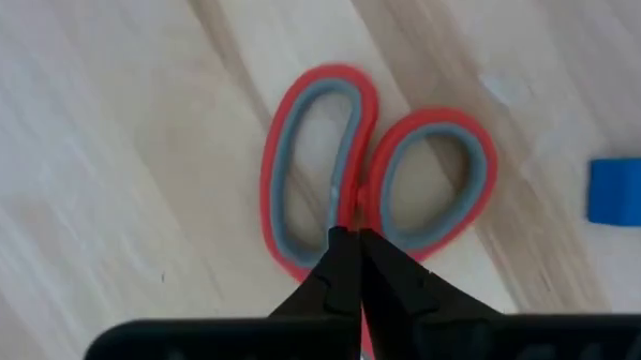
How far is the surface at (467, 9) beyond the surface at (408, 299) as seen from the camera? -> 1.8 in
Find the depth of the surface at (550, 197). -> 4.5 in
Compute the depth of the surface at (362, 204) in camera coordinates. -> 4.6 in
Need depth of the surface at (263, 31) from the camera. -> 4.6 in
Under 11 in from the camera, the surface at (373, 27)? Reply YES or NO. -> YES
